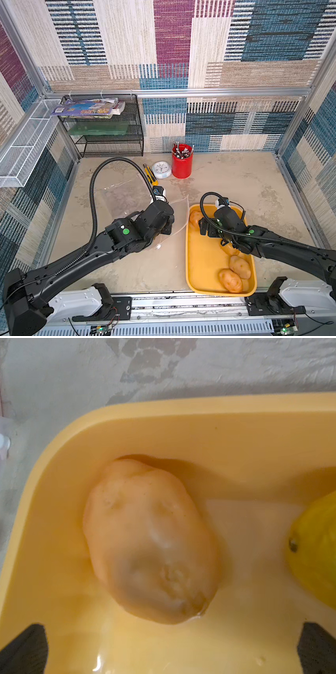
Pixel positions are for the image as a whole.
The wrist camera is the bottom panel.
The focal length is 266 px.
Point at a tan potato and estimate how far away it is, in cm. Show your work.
Position in the image: (151, 540)
Endpoints: (102, 470), (194, 616)
Apparent span = √((194 - 102)² + (616 - 470)²) = 173 px
Real span ≈ 9.1 cm
Distance from the camera = focal length · real span / apparent span = 266 · 9.1 / 173 = 14.0 cm
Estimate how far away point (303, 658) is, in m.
0.097
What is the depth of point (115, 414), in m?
0.133
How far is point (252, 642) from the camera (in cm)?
15.4
